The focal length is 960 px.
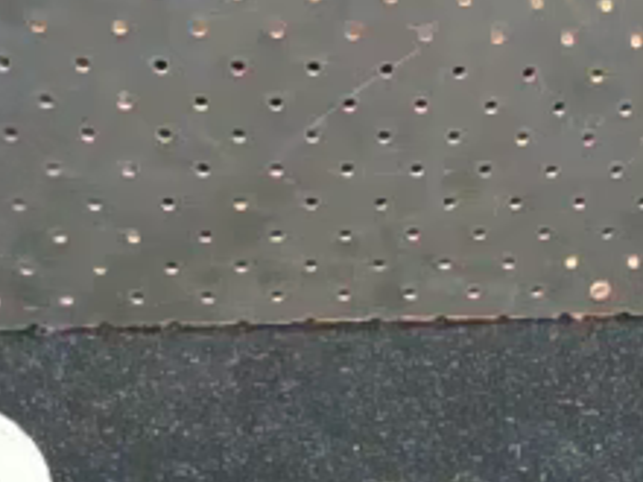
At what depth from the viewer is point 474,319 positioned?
14.95 inches

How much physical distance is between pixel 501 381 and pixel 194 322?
0.391 ft

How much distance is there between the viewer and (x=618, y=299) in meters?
0.376

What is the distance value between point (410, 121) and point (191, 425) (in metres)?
0.130

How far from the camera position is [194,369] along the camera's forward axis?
357 mm

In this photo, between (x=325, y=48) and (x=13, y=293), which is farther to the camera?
(x=13, y=293)

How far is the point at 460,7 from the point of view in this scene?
12.70 inches

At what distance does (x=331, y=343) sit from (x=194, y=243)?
6.4 cm

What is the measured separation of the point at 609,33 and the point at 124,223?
0.613ft

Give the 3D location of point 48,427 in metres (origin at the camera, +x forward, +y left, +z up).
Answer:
(0.333, 0.090, -0.062)

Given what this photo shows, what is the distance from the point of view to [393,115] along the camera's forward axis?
340 millimetres

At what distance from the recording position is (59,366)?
360mm

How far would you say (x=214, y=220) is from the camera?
357 mm

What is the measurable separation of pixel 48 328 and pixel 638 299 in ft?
0.756

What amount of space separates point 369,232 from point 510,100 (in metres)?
0.072

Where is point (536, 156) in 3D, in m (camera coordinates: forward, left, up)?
(0.347, -0.080, 0.031)

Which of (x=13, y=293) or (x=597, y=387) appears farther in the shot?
(x=13, y=293)

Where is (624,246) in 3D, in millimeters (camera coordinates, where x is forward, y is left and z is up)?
(365, -119, -2)

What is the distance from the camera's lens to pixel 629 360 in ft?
1.179

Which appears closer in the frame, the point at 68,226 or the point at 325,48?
the point at 325,48

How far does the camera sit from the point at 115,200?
1.162ft
